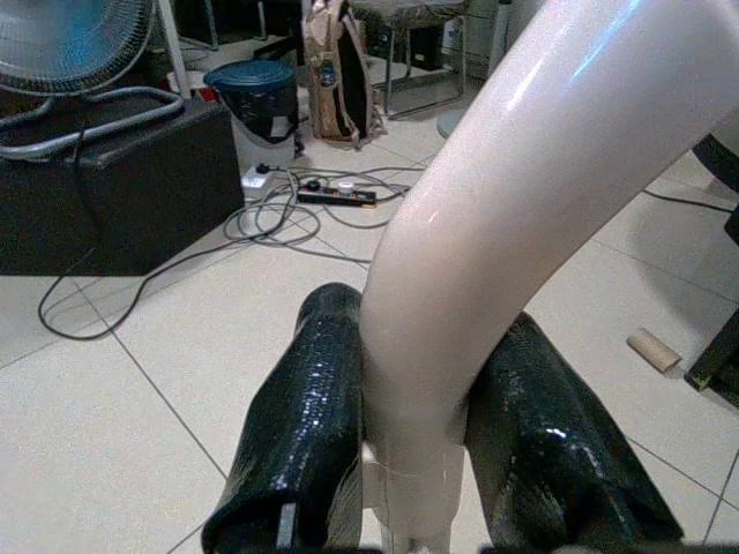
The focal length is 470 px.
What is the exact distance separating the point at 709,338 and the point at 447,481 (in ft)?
3.513

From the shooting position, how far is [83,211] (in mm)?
939

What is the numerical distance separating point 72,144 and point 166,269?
12.42 inches

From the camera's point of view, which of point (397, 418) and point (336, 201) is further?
point (336, 201)

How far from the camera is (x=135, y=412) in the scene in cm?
79.9

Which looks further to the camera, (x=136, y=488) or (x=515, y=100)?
(x=136, y=488)

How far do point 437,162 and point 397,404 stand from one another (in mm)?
37

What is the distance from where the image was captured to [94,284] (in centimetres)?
102.8

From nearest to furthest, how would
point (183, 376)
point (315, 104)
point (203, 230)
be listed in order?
point (183, 376), point (203, 230), point (315, 104)

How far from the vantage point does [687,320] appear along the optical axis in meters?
0.964

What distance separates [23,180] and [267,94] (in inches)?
23.87

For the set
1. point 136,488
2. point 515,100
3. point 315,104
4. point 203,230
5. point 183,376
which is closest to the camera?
point 515,100

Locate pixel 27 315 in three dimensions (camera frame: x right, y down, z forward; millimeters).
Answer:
(-705, 89, 958)

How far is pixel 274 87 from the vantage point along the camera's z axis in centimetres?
124.4

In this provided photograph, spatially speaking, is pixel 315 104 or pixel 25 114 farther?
pixel 315 104

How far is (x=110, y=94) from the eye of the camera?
1072mm

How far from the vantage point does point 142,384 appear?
83.9 centimetres

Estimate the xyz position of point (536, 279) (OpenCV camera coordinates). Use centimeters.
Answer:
(2.3, 0.1, 6.3)

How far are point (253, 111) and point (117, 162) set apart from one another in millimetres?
452

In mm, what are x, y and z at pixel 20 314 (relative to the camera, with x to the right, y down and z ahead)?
(-721, 87, 960)

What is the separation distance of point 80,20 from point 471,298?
1097 mm

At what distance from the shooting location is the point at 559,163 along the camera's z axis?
0.056 m

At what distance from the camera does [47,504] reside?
0.684 m
